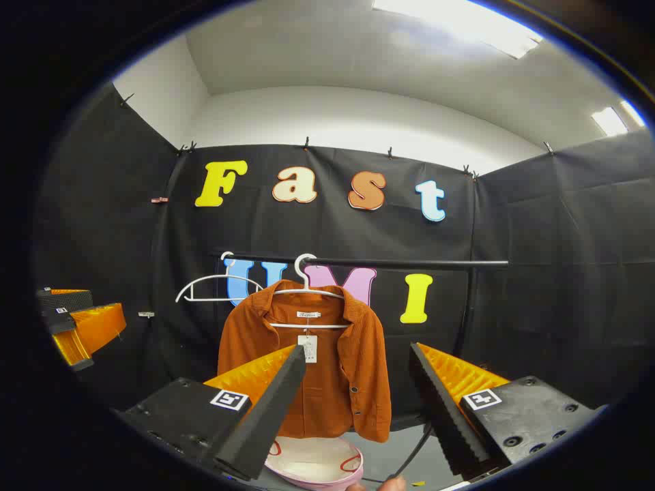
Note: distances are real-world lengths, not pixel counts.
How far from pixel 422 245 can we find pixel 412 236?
0.270ft

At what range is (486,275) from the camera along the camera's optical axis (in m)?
1.002

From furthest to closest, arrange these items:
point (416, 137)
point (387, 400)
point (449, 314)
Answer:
point (416, 137) → point (449, 314) → point (387, 400)

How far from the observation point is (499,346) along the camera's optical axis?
0.771m

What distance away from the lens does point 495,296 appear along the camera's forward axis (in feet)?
2.967

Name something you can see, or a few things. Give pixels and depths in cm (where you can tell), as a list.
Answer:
- pale pink laundry hamper [317, 464]
- empty white hanger [212, 286]
- rust-orange corduroy shirt [327, 368]: 49.8 cm
- black rail [409, 262]: 38.0 cm

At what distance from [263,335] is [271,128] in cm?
199.7

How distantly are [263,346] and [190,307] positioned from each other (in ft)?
2.643

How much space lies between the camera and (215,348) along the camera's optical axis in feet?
3.175

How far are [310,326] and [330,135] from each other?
1.910m

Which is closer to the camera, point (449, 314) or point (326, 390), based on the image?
point (326, 390)

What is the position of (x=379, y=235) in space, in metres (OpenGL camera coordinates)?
(0.265, 0.058, -1.088)

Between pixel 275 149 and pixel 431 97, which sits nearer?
pixel 275 149

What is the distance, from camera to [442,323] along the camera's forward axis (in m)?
0.992

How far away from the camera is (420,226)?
1118mm

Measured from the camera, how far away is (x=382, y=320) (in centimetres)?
97.3

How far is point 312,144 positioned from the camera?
1.230 metres

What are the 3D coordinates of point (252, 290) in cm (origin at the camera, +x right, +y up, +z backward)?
(-36.6, -24.1, -98.2)
